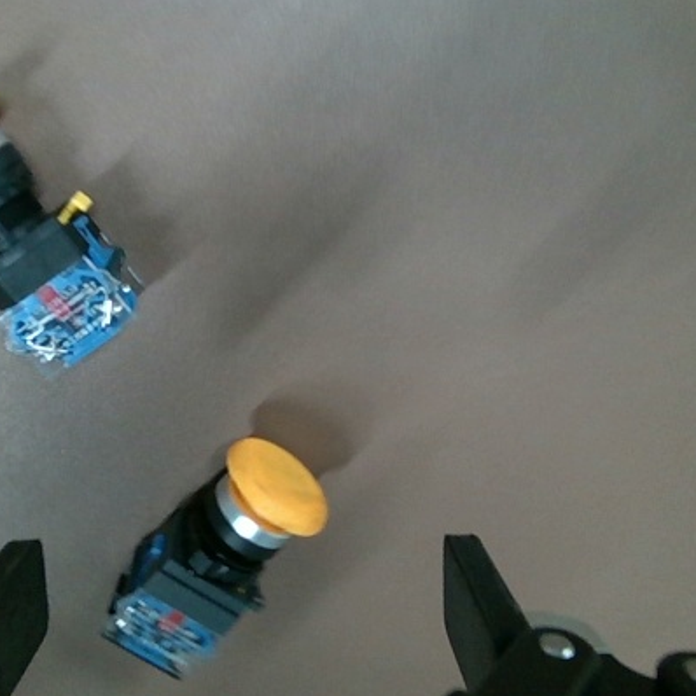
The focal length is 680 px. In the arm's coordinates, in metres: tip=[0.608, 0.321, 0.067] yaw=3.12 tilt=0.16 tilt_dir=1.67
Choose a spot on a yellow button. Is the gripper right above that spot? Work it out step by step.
Yellow button: at (275, 485)
Where the gripper would land: (249, 454)
Offset right in the picture ≈ 0.008 m
Offset up in the picture ≈ -0.009 m
Picture right, in the arm's axes = (cos(yaw), sin(yaw)) = (cos(3.12), sin(3.12)) = (-1.000, 0.022)
Picture up, in the arm's axes = (-sin(yaw), cos(yaw)) = (-0.022, -1.000)
Move = offset right × picture right + offset up × picture up = 0.008 × (-1.000, 0.022) + (-0.009) × (-0.022, -1.000) = (-0.008, 0.009) m
Target = tip + move = (0.608, 0.321) + (-0.008, 0.009) = (0.600, 0.330) m
Length of the move = √((-0.008)² + 0.009²) = 0.012 m
Lined up (within 0.02 m)? 0.012 < 0.02, so yes
